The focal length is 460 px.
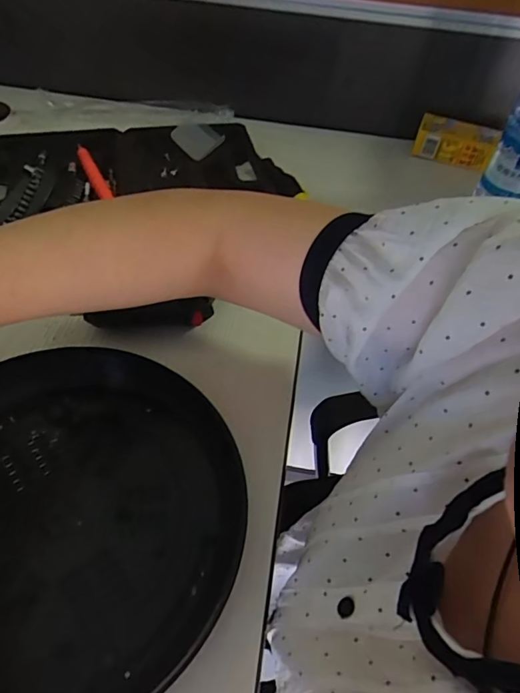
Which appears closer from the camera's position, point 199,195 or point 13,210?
point 199,195

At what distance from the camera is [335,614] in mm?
270

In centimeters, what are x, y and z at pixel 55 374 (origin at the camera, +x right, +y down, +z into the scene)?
(-16.9, 2.3, 38.1)

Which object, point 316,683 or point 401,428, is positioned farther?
point 401,428

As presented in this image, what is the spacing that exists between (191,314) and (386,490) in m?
0.250

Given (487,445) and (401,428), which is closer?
(487,445)

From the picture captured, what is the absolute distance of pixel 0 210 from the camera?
504 mm

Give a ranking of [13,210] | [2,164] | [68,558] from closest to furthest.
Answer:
[68,558] → [13,210] → [2,164]

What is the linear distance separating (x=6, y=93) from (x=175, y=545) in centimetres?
73.1

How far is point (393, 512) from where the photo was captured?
0.257 meters

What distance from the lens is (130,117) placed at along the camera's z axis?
0.707 metres

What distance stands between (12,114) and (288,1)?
426mm

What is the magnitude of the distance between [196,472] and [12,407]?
164 mm

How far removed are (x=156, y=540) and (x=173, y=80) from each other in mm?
703

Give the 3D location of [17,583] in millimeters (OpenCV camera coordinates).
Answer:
(-160, 157, 305)

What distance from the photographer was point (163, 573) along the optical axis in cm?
31.2

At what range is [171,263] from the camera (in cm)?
31.4

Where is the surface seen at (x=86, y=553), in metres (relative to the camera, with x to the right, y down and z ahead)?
(-0.120, 0.143, 0.318)

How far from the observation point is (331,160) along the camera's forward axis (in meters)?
0.741

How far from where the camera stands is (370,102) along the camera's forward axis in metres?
0.711

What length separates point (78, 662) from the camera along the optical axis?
278 millimetres

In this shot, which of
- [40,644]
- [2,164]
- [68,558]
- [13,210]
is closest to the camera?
[40,644]

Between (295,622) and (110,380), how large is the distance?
23.1 centimetres
